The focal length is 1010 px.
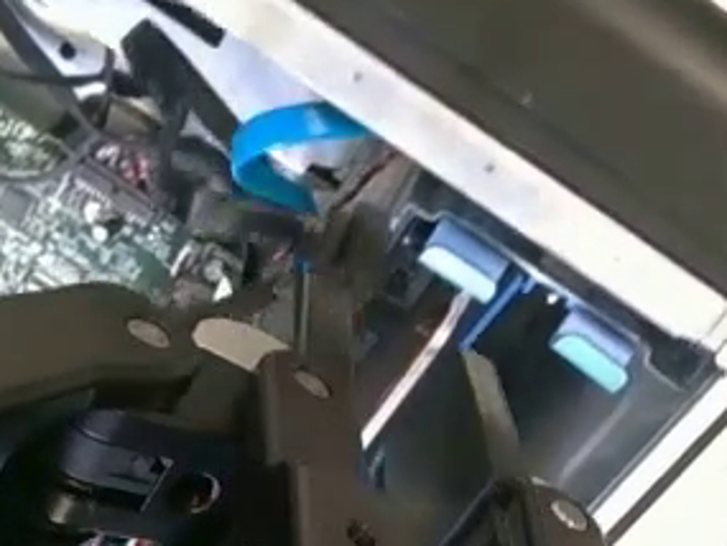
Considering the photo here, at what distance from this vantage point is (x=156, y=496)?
0.376 feet

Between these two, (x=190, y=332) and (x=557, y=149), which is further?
(x=557, y=149)

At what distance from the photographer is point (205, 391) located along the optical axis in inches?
4.77

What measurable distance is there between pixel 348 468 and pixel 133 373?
0.085 ft

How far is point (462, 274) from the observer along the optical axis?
19.7 centimetres

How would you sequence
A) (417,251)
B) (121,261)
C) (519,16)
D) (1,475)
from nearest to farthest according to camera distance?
(1,475), (519,16), (417,251), (121,261)

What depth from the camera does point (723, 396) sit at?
0.189 m

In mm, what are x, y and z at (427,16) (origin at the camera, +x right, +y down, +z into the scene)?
(11, -42, 174)

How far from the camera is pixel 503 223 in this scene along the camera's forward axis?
0.200 metres

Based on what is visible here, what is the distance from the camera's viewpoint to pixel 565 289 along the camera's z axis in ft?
0.655

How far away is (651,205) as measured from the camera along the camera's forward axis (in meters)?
0.178

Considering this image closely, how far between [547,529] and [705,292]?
81mm

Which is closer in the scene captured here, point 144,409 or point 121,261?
point 144,409

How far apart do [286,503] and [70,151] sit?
279 mm

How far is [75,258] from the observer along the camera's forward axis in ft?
1.187

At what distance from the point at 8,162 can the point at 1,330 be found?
0.885 feet

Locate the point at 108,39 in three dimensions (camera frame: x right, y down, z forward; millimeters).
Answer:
(-63, -57, 257)

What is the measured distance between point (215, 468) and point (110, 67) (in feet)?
0.781

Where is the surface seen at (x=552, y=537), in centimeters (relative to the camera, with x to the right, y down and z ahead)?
(2.2, 3.1, 11.5)

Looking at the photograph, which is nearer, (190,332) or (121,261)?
(190,332)

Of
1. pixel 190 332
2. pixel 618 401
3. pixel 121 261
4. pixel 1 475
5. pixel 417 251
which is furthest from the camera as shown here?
pixel 121 261

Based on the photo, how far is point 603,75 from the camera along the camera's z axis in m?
0.174
